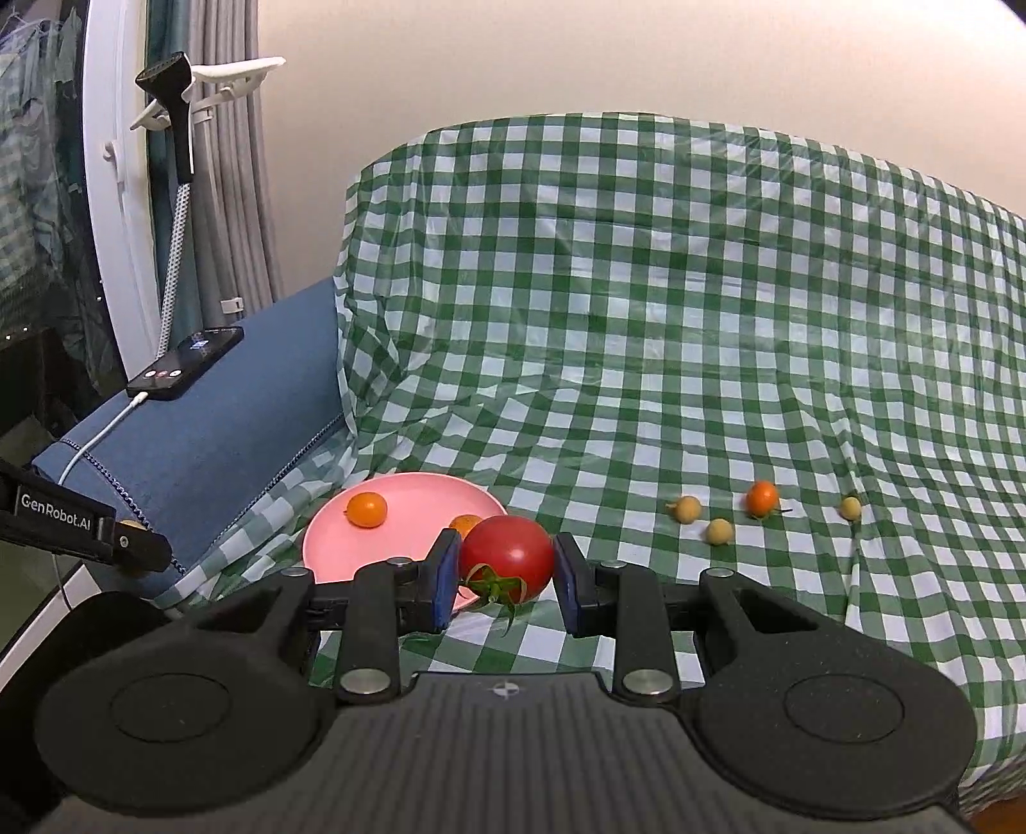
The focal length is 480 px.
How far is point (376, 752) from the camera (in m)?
0.043
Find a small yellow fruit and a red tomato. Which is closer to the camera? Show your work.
Small yellow fruit: at (685, 508), depth ≈ 46.8 cm
Red tomato: at (504, 551), depth ≈ 12.6 cm
Comparison: 12.6 < 46.8
Answer: red tomato
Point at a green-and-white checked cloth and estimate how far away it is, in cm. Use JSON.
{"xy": [593, 319], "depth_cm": 72.7}
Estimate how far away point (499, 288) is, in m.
0.742
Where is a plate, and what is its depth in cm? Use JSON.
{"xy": [425, 502], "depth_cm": 49.6}
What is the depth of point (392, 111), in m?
0.829
